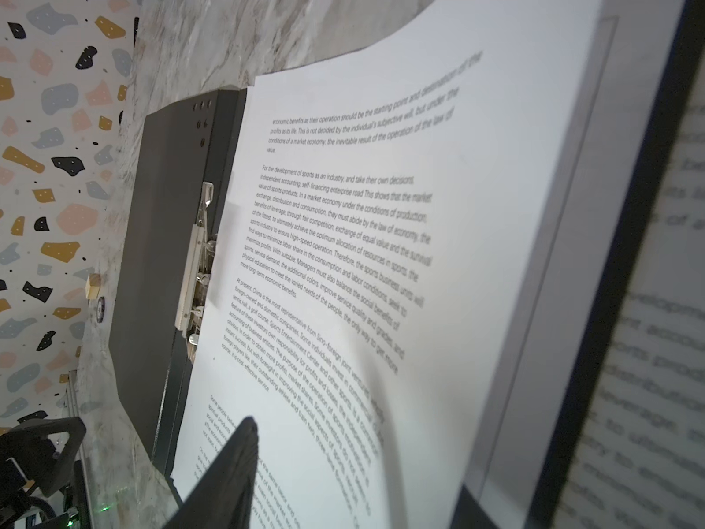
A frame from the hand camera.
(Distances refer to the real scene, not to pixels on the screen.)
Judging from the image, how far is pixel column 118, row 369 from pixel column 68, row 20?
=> around 52.2 cm
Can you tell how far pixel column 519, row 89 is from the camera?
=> around 9.9 cm
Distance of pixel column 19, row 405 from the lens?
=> around 54.3 cm
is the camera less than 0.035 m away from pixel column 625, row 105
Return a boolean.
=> false
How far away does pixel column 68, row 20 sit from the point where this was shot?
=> around 43.1 cm
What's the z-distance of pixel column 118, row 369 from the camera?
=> around 34.2 cm
